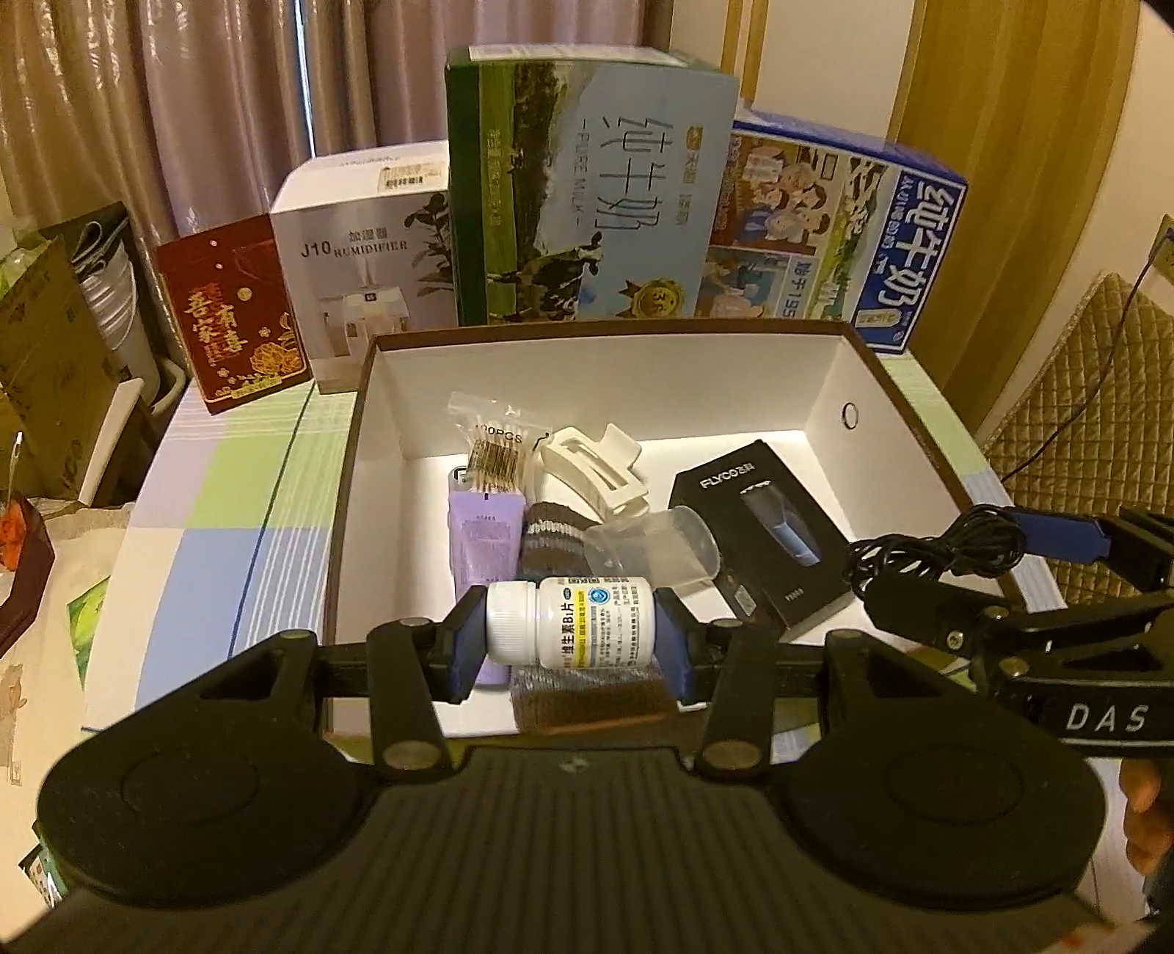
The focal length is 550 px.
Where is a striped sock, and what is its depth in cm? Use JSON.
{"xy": [551, 540], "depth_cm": 31.6}
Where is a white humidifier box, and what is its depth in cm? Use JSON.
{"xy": [360, 257], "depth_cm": 36.0}
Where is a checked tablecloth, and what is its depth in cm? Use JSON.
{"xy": [221, 514], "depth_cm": 35.8}
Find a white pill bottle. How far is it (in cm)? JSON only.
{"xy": [569, 622], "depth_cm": 13.8}
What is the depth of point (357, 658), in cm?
9.6
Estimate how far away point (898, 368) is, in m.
0.527
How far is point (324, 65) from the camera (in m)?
0.841
